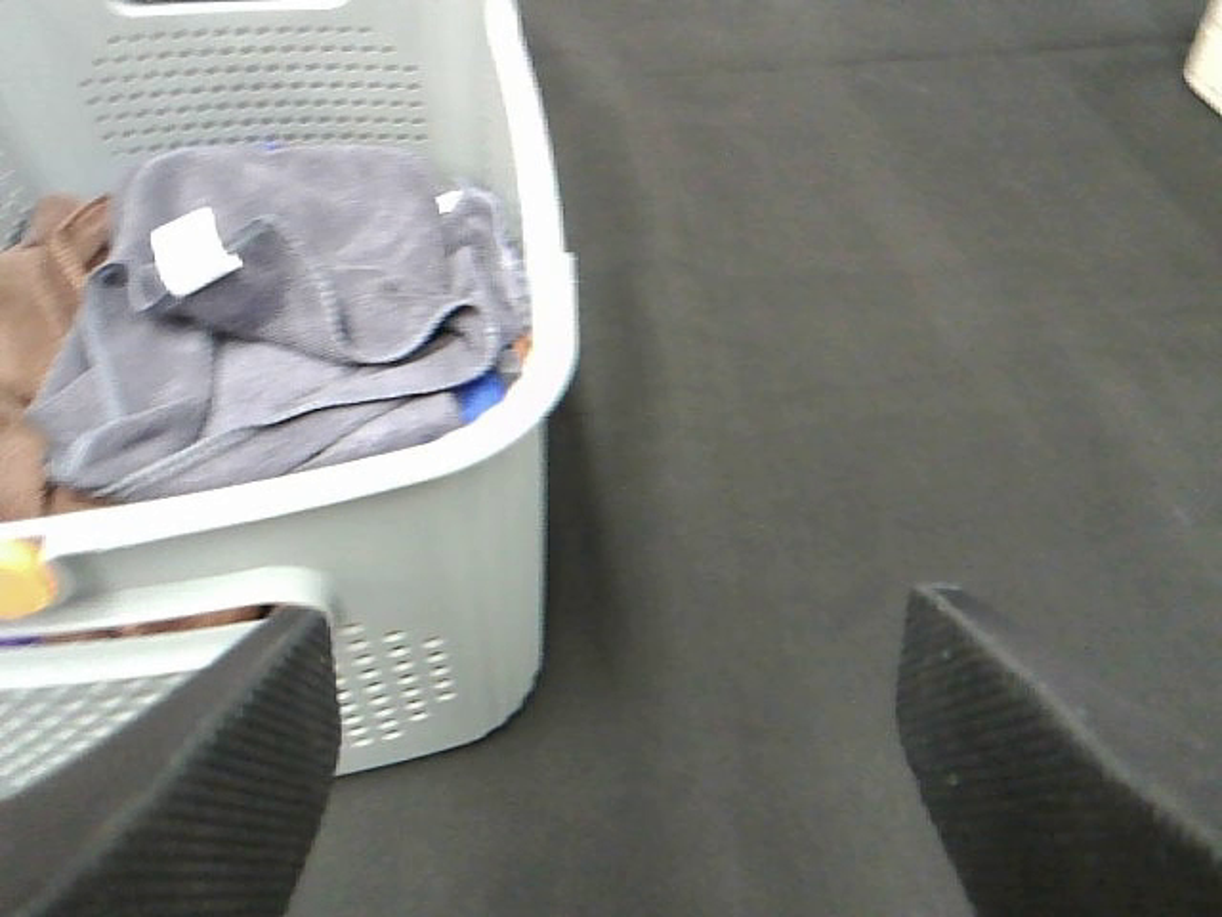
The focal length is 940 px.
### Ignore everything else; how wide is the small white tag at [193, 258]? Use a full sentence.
The small white tag at [193, 258] is approximately 2.8cm in width.

